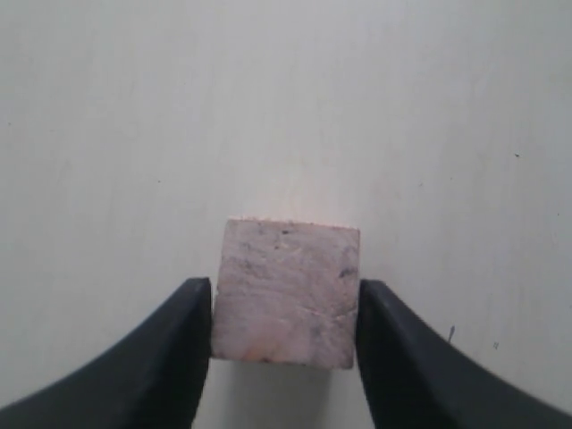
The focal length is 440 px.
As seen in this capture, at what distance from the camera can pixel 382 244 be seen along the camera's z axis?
34.7 cm

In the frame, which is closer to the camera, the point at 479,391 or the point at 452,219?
the point at 479,391

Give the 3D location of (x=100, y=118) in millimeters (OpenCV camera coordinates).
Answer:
(-161, -66, 387)

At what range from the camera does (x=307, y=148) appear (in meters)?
0.367

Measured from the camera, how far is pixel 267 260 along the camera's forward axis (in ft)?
0.420

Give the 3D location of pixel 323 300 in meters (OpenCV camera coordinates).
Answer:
(0.011, 0.030, 0.124)

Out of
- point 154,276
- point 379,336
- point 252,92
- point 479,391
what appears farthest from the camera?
point 252,92

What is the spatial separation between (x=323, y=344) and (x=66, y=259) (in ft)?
1.016

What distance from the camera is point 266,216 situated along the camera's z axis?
359 millimetres

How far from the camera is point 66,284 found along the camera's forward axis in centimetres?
36.2

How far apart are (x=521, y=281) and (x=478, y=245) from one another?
1.56 inches

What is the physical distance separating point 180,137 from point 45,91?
0.133m

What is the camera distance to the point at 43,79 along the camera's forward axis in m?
0.399

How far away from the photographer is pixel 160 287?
35.5 cm

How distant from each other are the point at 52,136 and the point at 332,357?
0.356m

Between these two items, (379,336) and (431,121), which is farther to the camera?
(431,121)

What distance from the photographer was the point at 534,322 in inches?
12.90

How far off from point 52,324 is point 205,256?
133mm

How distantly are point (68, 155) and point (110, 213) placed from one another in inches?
2.55

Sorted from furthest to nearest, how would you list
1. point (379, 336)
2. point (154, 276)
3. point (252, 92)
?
point (252, 92) > point (154, 276) > point (379, 336)

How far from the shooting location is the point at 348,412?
1.069 ft

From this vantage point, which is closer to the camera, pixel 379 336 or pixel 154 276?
pixel 379 336

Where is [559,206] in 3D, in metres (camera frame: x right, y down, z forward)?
(0.212, 0.009, 0.342)
